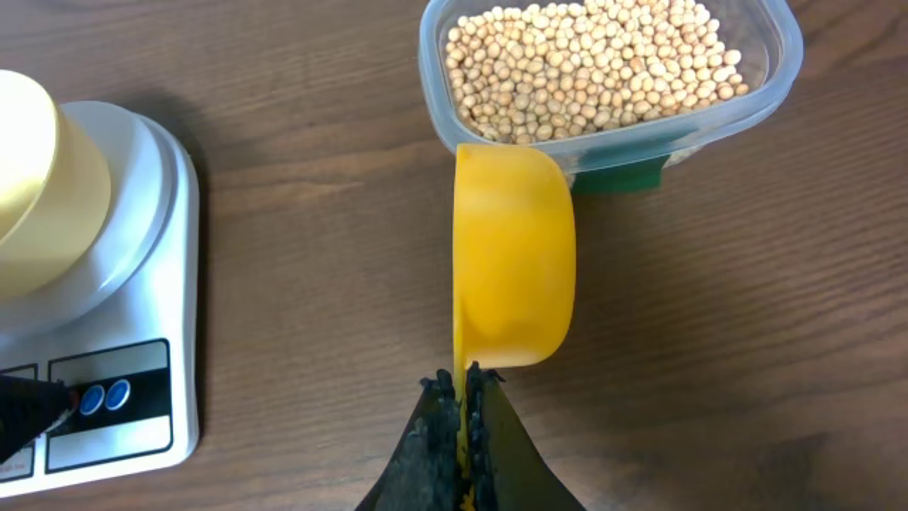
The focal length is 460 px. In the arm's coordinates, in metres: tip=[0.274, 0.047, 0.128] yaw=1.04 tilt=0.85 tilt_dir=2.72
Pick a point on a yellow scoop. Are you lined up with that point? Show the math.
Yellow scoop: at (515, 246)
Spot straight below the gripper: (482, 440)
Error right in the image: about 0.015 m
Error up in the image: about 0.038 m
Image right, in the arm's axes = (cos(yaw), sin(yaw)) = (cos(1.04), sin(1.04)) = (0.506, 0.862)
Image up, in the arm's axes = (-sin(yaw), cos(yaw)) = (-0.862, 0.506)
Move = error right * image right + error up * image up = 0.015 * (0.506, 0.862) + 0.038 * (-0.862, 0.506) = (-0.025, 0.032) m
Goal = tip + move = (0.274, 0.047) + (-0.025, 0.032) = (0.249, 0.079) m
Distance to move = sqrt((-0.025)^2 + 0.032^2) = 0.041 m
Lined up (within 0.02 m)? 0.041 >= 0.02, so no
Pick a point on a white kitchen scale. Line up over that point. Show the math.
White kitchen scale: at (100, 331)
Spot straight below the gripper: (482, 440)
Error right in the image: about -0.200 m
Error up in the image: about 0.051 m
Image right, in the arm's axes = (cos(yaw), sin(yaw)) = (cos(1.04), sin(1.04)) = (0.506, 0.862)
Image up, in the arm's axes = (-sin(yaw), cos(yaw)) = (-0.862, 0.506)
Move = error right * image right + error up * image up = -0.200 * (0.506, 0.862) + 0.051 * (-0.862, 0.506) = (-0.145, -0.147) m
Goal = tip + move = (0.274, 0.047) + (-0.145, -0.147) = (0.129, -0.100) m
Distance to move = sqrt((-0.145)^2 + (-0.147)^2) = 0.206 m
Lined up before the move (within 0.02 m)? 0.206 >= 0.02, so no
